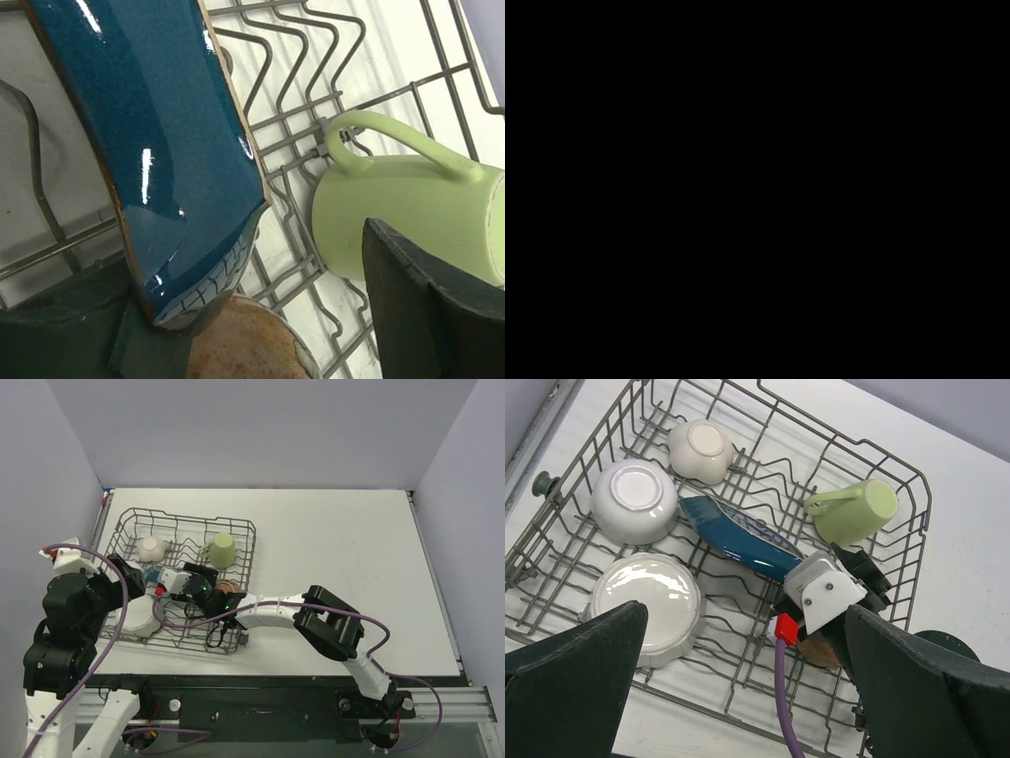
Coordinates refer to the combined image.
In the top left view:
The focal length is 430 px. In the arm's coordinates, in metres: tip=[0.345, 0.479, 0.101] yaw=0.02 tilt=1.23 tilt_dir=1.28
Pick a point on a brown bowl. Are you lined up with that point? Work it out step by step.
Brown bowl: at (244, 352)
Spot straight below the gripper: (173, 243)
Error right in the image ≈ 0.002 m
Error up in the image ≈ -0.044 m
Image right, in the arm's axes = (cos(yaw), sin(yaw)) = (cos(0.02), sin(0.02)) = (1.000, 0.020)
Image up, in the arm's axes = (-sin(yaw), cos(yaw)) = (-0.020, 1.000)
Move = error right × image right + error up × image up = 0.002 × (1.000, 0.020) + (-0.044) × (-0.020, 1.000) = (0.003, -0.044) m
New position = tip + move = (0.345, 0.479) + (0.003, -0.044) = (0.348, 0.435) m
Distance to move = √(0.003² + (-0.044)²) = 0.044 m
Lined up (within 0.02 m)? 0.044 ≥ 0.02, so no
